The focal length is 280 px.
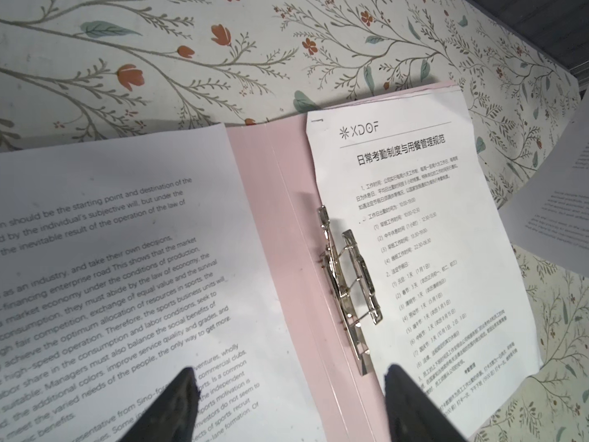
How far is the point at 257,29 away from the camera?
224 millimetres

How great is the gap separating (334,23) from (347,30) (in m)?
0.01

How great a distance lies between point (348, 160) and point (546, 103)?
47.4cm

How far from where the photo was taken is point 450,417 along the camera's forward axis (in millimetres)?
248

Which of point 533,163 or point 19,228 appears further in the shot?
point 533,163

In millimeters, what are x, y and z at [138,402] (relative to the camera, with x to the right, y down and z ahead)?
(-82, 89, 143)

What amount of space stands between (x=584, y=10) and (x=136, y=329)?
761mm

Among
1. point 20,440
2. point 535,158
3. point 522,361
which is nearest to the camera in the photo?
point 20,440

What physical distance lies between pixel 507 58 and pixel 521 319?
0.37 m

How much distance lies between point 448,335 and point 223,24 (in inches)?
12.47

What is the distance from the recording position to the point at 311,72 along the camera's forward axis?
243 millimetres

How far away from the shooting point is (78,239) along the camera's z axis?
14.8 centimetres

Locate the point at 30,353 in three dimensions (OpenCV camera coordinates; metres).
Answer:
(-0.127, 0.060, 0.130)

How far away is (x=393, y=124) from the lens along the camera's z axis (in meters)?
0.27

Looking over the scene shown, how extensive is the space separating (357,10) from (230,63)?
0.538 feet

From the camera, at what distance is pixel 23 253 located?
13.6 cm

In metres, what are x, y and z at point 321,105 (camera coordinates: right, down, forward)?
(0.024, -0.094, 0.244)

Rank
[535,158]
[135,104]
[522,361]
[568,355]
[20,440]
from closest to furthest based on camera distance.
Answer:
1. [20,440]
2. [135,104]
3. [522,361]
4. [568,355]
5. [535,158]

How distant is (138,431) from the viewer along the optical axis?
6.6cm

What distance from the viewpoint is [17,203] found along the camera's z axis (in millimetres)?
137

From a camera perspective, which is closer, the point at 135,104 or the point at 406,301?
the point at 135,104

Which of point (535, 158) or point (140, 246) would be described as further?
point (535, 158)

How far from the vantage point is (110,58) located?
0.556 ft
